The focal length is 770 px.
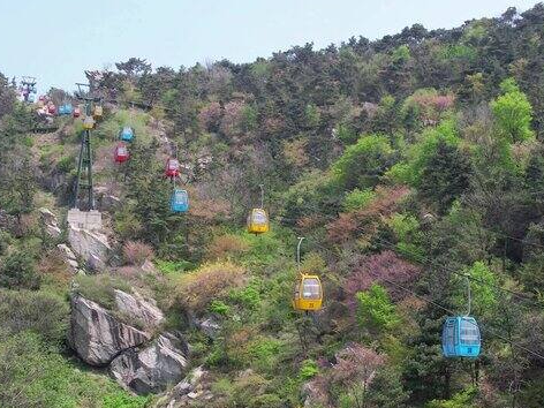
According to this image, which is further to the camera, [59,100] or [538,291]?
[59,100]

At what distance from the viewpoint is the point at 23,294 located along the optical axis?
39.6 metres

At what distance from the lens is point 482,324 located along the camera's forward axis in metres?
26.9

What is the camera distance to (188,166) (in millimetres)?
57251

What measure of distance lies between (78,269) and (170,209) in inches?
250

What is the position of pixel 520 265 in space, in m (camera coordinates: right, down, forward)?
(11.37, 2.82, 35.06)

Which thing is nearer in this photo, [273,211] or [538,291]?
[538,291]

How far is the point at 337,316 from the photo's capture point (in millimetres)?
35536

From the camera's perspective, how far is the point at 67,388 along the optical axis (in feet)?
120

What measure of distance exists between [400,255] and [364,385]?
30.2 feet

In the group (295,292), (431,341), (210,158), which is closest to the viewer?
(431,341)

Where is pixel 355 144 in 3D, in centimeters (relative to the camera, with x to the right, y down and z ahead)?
(576, -409, 5318)

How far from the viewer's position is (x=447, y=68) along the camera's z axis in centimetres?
6835

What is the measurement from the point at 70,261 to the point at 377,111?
2526 cm

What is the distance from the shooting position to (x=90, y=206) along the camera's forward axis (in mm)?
48752

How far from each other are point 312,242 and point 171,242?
9.27 metres

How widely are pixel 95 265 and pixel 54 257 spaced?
7.99 ft

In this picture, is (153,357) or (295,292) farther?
(153,357)

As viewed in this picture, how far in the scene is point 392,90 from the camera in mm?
70708

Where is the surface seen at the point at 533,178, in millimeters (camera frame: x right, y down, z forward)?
(12704, -1263, 37305)

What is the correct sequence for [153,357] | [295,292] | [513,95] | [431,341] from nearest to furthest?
1. [431,341]
2. [295,292]
3. [153,357]
4. [513,95]

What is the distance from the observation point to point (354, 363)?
29295 millimetres

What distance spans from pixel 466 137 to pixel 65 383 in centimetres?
2791
